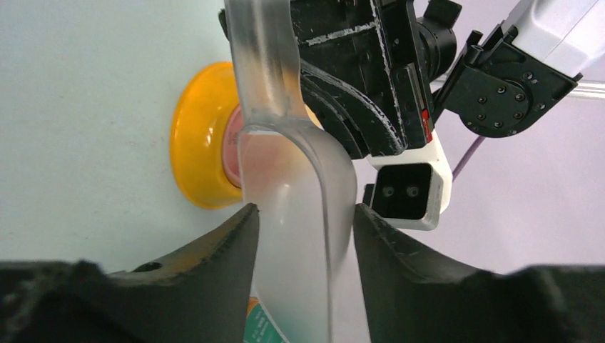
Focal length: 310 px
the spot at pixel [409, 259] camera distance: 79 mm
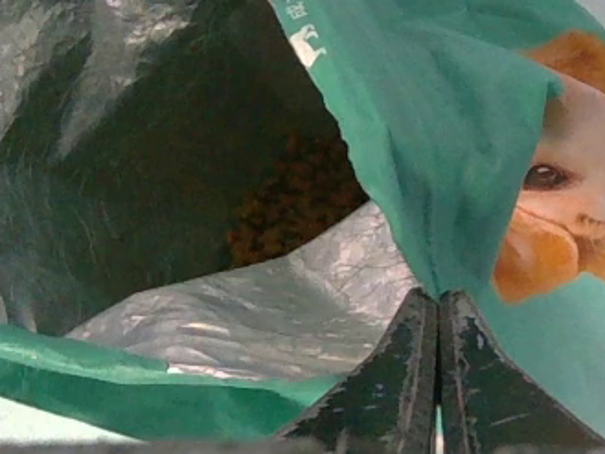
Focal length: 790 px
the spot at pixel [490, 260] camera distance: 154 mm
